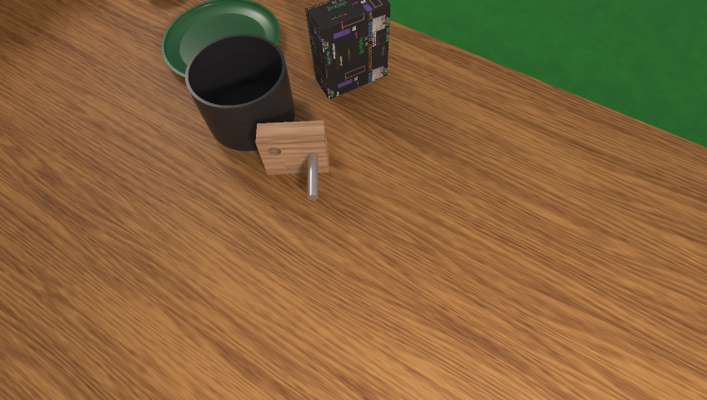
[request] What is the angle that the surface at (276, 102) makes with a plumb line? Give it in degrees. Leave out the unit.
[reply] 0
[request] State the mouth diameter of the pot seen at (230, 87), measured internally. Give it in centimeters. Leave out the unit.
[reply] 13
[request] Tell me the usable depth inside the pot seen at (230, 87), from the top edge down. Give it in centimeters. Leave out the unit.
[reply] 10
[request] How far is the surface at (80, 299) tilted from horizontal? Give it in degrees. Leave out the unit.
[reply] 0
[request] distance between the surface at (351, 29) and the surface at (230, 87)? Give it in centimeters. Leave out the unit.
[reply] 23
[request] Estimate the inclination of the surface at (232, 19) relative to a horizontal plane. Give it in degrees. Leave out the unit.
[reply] 0
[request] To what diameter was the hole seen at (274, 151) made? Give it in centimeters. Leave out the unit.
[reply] 2
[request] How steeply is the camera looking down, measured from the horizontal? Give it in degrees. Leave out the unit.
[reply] 61
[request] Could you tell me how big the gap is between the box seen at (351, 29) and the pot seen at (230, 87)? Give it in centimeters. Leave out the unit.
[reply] 5
